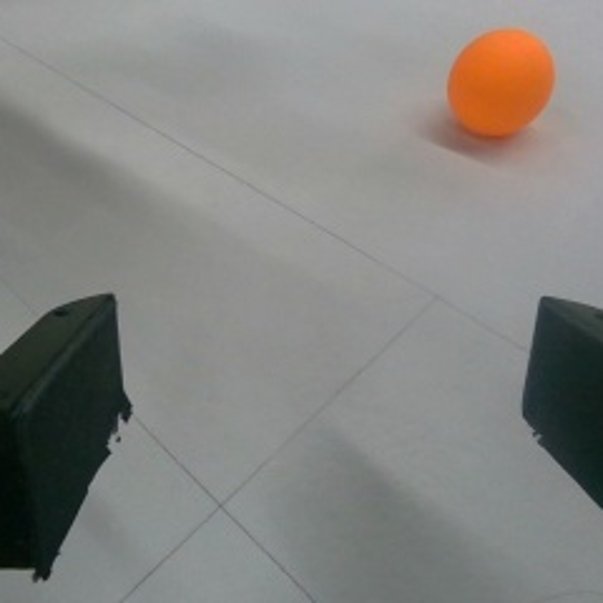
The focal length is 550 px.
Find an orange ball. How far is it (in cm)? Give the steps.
Location: (501, 81)
Edge pixels: (448, 82), (554, 82)
Size in pixels = 554 − 448 = 106 px
Real size ≈ 3.9 cm
Depth = focal length × real size ÷ size in pixels = 550 × 3.9 ÷ 106 = 20.2 cm
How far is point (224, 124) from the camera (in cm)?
24.4
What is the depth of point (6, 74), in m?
0.282
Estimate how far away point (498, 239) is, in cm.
19.1
